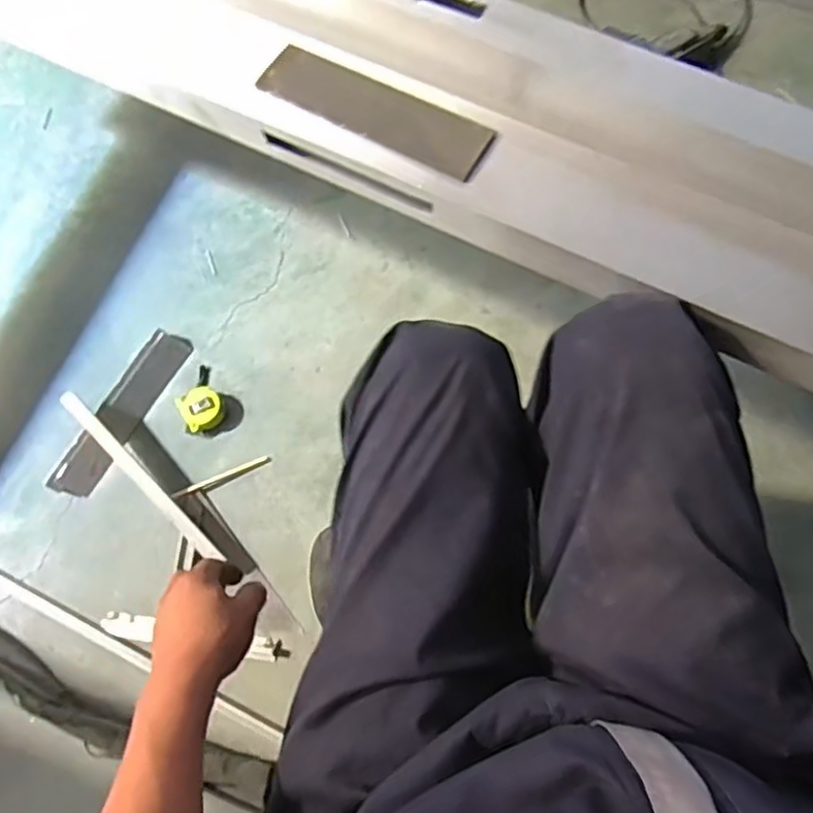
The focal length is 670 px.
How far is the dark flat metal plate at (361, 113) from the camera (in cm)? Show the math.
Opposite edges: (269, 65), (482, 158)
Real span ≈ 20.9 cm
Span in the image = √((482 − 269)² + (158 − 65)²) = 232 px
Distance from the camera = focal length × real span ÷ span in the image = 670 × 20.9 ÷ 232 = 60.4 cm
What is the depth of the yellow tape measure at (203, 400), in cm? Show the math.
Opposite edges: (199, 367), (221, 423)
Real span ≈ 9.5 cm
Span in the image = √((221 − 199)² + (423 − 367)²) = 60 px
Distance from the camera = focal length × real span ÷ span in the image = 670 × 9.5 ÷ 60 = 106.1 cm
